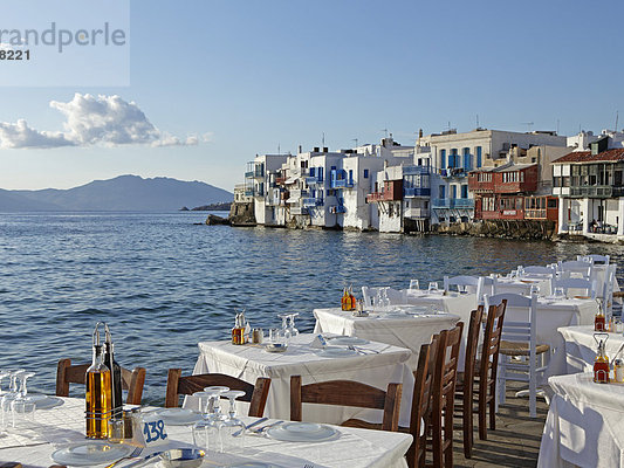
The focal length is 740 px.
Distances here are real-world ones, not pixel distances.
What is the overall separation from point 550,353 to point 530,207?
186ft

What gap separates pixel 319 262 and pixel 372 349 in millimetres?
41375

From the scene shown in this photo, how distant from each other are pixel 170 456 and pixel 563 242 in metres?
58.8

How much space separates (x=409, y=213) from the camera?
2952 inches

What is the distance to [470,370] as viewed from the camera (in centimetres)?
630

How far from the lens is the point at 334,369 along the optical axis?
219 inches

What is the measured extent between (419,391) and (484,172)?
2505 inches

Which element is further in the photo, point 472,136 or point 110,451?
point 472,136

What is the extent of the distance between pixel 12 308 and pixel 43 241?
52632mm

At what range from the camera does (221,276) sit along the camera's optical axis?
38.4m

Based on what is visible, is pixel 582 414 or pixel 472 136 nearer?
pixel 582 414

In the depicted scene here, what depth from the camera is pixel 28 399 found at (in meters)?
3.64

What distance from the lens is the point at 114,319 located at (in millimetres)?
21862

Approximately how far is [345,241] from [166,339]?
51320 mm

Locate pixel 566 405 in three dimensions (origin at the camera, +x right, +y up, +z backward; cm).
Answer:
(161, -109, -470)

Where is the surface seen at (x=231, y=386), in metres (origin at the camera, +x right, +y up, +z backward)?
(-0.45, -0.84, -4.07)

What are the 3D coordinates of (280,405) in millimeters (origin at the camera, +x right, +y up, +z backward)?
(-231, -1255, -5392)

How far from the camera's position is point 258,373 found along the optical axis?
17.7ft

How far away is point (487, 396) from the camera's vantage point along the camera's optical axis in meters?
6.91

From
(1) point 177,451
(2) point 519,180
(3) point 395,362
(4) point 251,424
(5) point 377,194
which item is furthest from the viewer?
(5) point 377,194

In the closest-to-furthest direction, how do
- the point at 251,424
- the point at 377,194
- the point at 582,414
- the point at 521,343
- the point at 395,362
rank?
the point at 251,424
the point at 582,414
the point at 395,362
the point at 521,343
the point at 377,194

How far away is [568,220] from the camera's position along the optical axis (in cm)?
5934

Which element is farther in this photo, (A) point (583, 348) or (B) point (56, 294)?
(B) point (56, 294)
